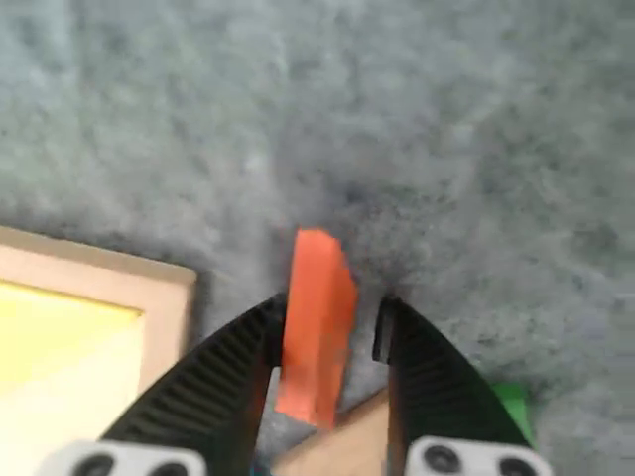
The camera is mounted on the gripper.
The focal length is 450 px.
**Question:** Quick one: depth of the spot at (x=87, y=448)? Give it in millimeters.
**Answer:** 72 millimeters from the camera.

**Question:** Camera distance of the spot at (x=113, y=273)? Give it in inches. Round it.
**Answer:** It's roughly 4 inches from the lens.

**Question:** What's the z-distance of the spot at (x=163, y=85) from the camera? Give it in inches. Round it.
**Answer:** The camera is 4 inches from the spot at (x=163, y=85).

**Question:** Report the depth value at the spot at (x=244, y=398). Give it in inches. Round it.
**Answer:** Looks like 4 inches.

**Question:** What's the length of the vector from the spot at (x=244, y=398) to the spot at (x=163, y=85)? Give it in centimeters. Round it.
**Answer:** Straight line: 7 centimeters.

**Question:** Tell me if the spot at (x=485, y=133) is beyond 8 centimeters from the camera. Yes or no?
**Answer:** yes

